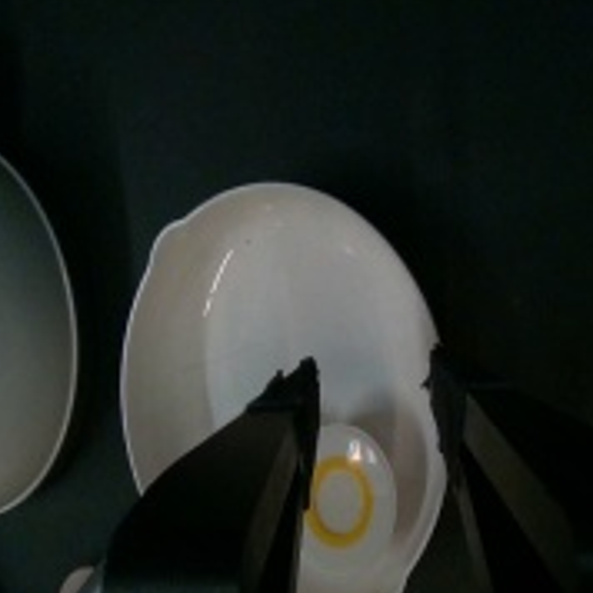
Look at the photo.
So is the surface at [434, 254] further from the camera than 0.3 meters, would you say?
No.

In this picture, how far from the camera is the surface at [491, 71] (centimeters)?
17.4 centimeters or so.

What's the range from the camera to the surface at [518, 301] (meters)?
That's 0.175 meters.

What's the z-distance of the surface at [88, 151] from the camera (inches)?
About 8.8 inches from the camera.

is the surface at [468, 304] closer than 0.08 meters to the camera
No.

